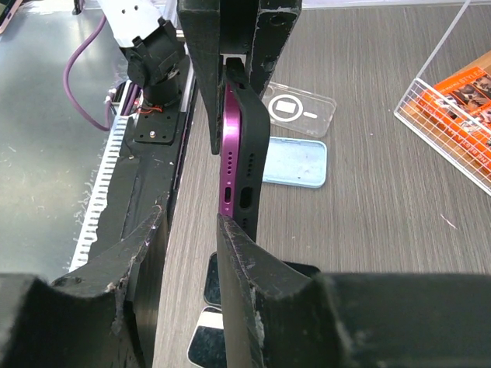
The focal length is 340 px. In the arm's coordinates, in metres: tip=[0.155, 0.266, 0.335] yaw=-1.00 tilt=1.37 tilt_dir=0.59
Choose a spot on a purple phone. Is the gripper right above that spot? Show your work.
Purple phone: pixel (230, 139)
Where the gripper would land: (224, 312)
Gap right in the picture ≈ 0.020 m
Gap up in the picture ≈ 0.027 m
Picture right, in the arm's axes = (cos(yaw), sin(yaw)) = (cos(-1.00), sin(-1.00)) = (0.540, -0.841)
Picture up, in the arm's axes = (-sin(yaw), cos(yaw)) = (0.841, 0.540)
Move = gap right * picture right + gap up * picture up = 0.020 * (0.540, -0.841) + 0.027 * (0.841, 0.540) = (0.034, -0.002) m
New position = tip + move = (0.155, 0.266) + (0.034, -0.002) = (0.189, 0.264) m
Distance to move = sqrt(0.034^2 + (-0.002)^2) = 0.034 m
Lined up (within 0.02 m)? 0.034 >= 0.02, so no
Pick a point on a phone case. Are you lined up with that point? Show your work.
Phone case: pixel (297, 158)
Where the gripper would land: (224, 312)
Gap right in the picture ≈ 0.119 m
Gap up in the picture ≈ 0.219 m
Picture right, in the arm's axes = (cos(yaw), sin(yaw)) = (cos(-1.00), sin(-1.00)) = (0.540, -0.841)
Picture up, in the arm's axes = (-sin(yaw), cos(yaw)) = (0.841, 0.540)
Move = gap right * picture right + gap up * picture up = 0.119 * (0.540, -0.841) + 0.219 * (0.841, 0.540) = (0.248, 0.018) m
New position = tip + move = (0.155, 0.266) + (0.248, 0.018) = (0.403, 0.284) m
Distance to move = sqrt(0.248^2 + 0.018^2) = 0.249 m
Lined up (within 0.02 m)? 0.249 >= 0.02, so no
